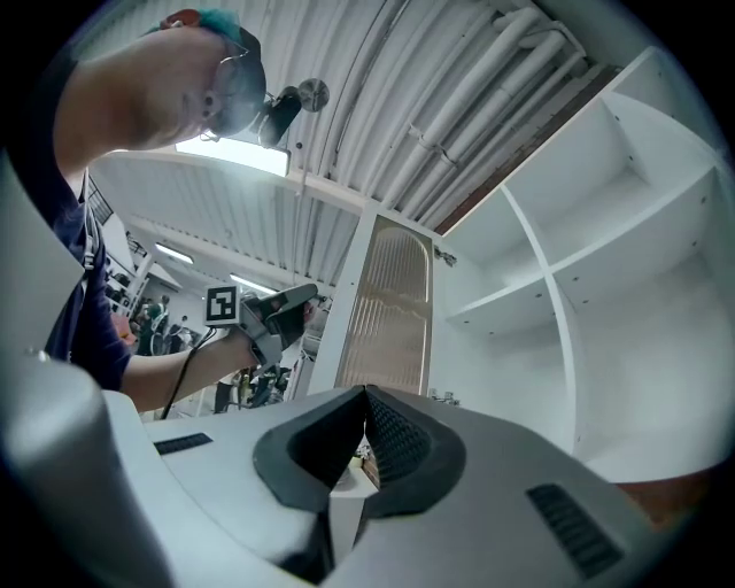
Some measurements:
The spot at (431, 183) is how far from the spot at (485, 286) (cm)? -> 74.5
Is the spot at (485, 286) in excess of 100 centimeters from the lens? -> no
Which of these two is further from the camera: the spot at (431, 183), the spot at (238, 255)? -> spot at (238, 255)
Distance from camera: which is greater, the spot at (234, 422) or the spot at (294, 221)? -> spot at (294, 221)
What's the z-distance of the spot at (445, 368) from the camera (cm)? -> 39.7
